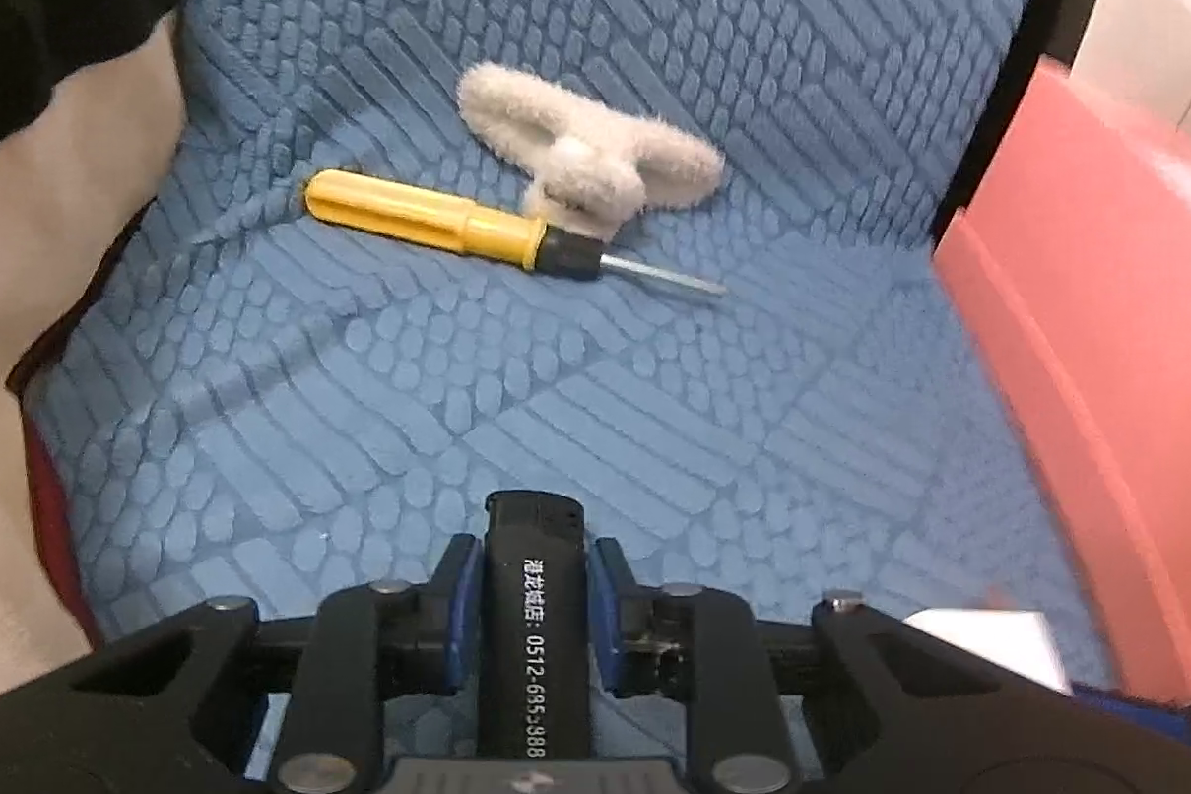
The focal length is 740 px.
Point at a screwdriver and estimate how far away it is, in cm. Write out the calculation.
Pixel: (342, 198)
Edge pixels: (305, 188), (726, 290)
Size in the image = √((726 - 305)² + (290 - 188)²) = 433 px
True size ≈ 16.9 cm
Depth = focal length × true size / size in the image = 740 × 16.9 / 433 = 28.9 cm
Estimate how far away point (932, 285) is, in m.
0.324
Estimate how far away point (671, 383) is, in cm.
25.3
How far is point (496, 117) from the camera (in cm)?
29.6
